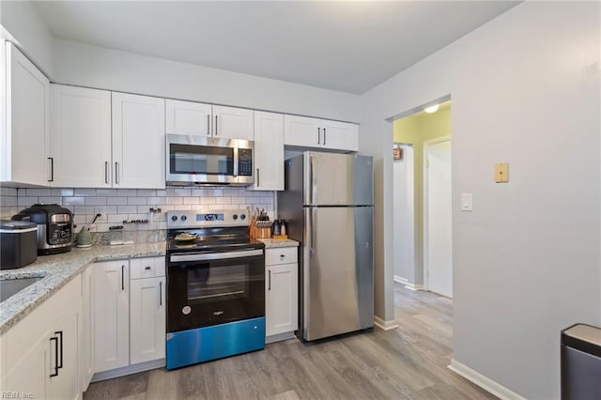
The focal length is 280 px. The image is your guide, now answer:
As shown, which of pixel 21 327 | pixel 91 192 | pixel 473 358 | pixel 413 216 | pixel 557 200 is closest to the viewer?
pixel 21 327

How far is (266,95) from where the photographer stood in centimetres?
283

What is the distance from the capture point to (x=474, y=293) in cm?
205

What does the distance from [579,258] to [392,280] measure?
162 centimetres

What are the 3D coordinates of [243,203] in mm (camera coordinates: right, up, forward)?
(-617, -36, 3025)

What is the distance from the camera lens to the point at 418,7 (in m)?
1.79

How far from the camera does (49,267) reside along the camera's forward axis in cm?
164

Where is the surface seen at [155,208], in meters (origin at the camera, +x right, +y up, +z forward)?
(-1.39, -0.09, 2.68)

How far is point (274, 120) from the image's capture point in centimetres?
290

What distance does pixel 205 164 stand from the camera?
8.20ft

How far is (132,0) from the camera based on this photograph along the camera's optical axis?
1733mm

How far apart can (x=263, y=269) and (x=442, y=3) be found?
2.33 m

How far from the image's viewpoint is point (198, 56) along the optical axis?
2420mm

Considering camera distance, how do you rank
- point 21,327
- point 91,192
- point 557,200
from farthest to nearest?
point 91,192 > point 557,200 > point 21,327

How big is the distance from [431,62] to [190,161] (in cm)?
225

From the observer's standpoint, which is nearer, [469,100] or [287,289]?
[469,100]

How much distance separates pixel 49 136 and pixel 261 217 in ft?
6.04

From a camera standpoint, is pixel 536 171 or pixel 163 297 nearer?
pixel 536 171

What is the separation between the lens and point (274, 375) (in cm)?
212

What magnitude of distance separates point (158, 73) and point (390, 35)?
1.95 meters

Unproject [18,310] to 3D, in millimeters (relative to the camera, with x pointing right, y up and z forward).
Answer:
(-1015, -397, 1002)

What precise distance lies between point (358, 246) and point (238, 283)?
3.92ft

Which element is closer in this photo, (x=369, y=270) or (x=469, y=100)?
(x=469, y=100)
